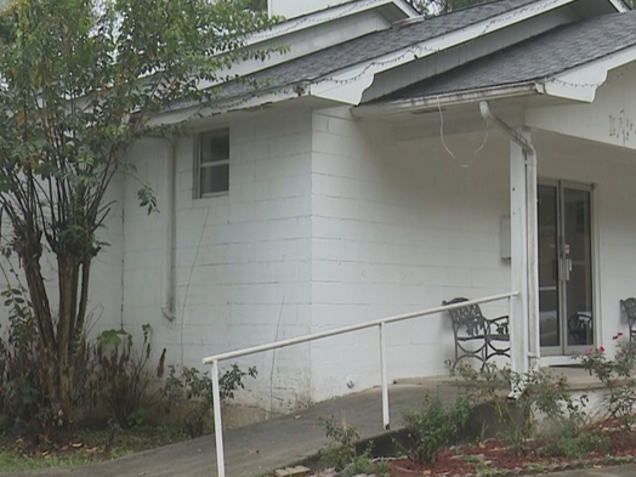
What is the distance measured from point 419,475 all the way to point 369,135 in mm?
3830

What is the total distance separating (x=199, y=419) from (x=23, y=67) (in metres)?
3.69

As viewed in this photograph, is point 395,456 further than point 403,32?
No

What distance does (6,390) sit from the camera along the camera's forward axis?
33.4 ft

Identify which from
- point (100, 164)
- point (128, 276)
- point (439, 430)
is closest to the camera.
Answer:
point (439, 430)

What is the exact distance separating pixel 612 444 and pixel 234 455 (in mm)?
2906

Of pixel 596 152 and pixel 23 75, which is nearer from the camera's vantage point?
pixel 23 75

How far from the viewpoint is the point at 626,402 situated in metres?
8.67

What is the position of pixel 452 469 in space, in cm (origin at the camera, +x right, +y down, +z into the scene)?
(96, 165, 778)

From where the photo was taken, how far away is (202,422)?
10.5m

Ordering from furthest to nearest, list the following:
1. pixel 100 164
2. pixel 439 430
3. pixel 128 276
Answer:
1. pixel 128 276
2. pixel 100 164
3. pixel 439 430

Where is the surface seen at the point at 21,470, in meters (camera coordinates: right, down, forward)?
(-2.38, 1.86, 8.85)

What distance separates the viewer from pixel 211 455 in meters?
8.64

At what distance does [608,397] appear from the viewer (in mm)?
8810

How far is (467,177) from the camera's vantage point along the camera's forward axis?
11.3 meters

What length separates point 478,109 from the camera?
947 centimetres

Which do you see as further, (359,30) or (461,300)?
(359,30)

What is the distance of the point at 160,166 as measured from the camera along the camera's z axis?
37.7 ft

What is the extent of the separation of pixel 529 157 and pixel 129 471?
418 cm

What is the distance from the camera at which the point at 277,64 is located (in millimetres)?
11862

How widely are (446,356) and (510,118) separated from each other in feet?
9.05

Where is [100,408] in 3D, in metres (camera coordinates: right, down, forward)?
(-2.20, 1.72, 11.14)

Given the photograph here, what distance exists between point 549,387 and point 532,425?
41cm
